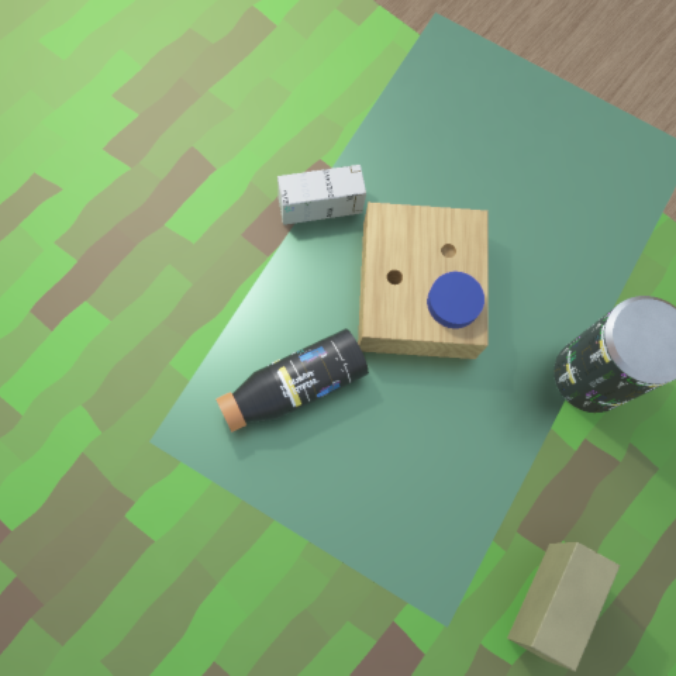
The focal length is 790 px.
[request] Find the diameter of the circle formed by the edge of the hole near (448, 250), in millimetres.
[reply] 13
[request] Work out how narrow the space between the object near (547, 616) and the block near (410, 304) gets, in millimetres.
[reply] 163
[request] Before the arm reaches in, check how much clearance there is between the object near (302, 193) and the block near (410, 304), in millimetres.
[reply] 10
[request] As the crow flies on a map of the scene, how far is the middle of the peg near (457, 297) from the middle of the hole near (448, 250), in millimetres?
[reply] 46
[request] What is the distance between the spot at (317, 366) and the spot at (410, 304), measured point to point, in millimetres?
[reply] 93
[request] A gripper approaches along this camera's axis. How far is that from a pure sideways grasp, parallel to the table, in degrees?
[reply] 74
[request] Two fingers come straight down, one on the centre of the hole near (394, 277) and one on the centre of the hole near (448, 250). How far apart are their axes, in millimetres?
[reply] 52
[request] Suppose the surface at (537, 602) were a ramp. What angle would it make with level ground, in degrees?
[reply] 90
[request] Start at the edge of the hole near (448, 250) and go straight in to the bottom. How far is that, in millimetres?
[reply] 7
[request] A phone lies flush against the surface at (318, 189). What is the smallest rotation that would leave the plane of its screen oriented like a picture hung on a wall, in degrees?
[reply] 90
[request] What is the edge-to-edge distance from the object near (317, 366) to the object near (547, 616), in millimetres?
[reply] 200
